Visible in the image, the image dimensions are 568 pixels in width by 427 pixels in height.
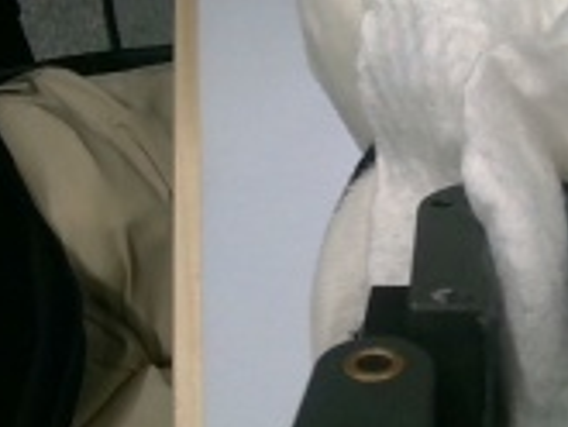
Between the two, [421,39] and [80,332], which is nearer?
[421,39]

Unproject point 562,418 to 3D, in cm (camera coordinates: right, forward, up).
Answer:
(3.0, 7.8, -2.3)

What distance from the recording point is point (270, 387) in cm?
23.4

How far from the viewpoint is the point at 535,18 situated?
0.314ft

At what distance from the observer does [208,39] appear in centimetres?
29.9

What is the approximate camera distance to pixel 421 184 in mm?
109

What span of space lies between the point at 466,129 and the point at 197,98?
0.21 meters

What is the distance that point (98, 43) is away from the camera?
124.1cm

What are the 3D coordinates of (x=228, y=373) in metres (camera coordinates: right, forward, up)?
(-0.016, 0.240, -0.049)

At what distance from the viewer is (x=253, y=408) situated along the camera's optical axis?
0.23 m

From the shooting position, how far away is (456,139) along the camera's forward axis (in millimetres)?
99

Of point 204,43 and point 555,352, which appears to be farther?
point 204,43

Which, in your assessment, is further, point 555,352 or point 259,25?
point 259,25

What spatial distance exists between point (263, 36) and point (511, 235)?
0.22m

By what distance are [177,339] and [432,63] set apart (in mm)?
174

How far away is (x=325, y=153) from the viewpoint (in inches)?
10.45

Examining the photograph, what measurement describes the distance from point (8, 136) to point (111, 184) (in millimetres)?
55
